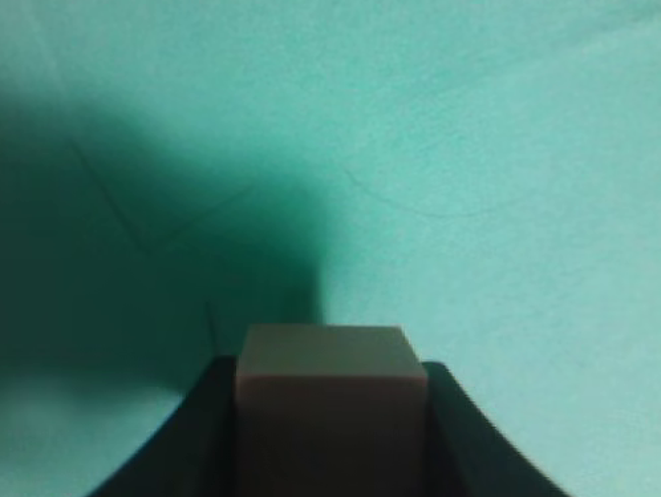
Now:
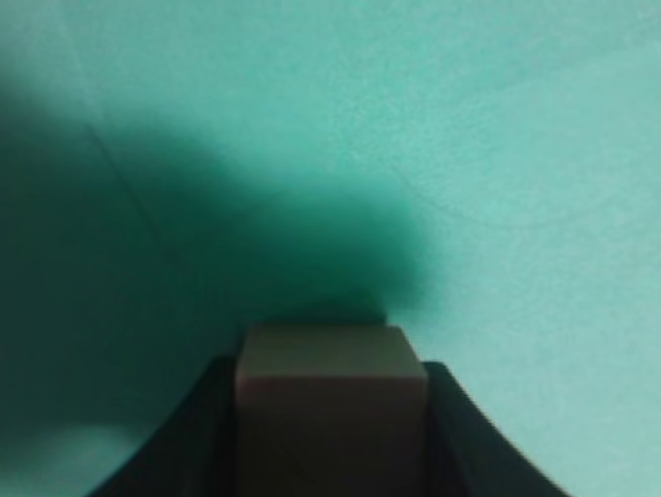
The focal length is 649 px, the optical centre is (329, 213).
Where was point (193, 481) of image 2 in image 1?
on the gripper
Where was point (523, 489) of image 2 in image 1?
on the gripper
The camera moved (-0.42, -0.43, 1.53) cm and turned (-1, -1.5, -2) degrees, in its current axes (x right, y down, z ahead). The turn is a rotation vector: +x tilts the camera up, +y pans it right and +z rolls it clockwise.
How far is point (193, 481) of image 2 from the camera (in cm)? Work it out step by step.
Same point in image 1: it moves with the camera, so can't triangulate
Depth ≈ 7.7 cm
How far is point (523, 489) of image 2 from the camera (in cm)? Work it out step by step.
Same point in image 1: it moves with the camera, so can't triangulate
Depth ≈ 7.7 cm
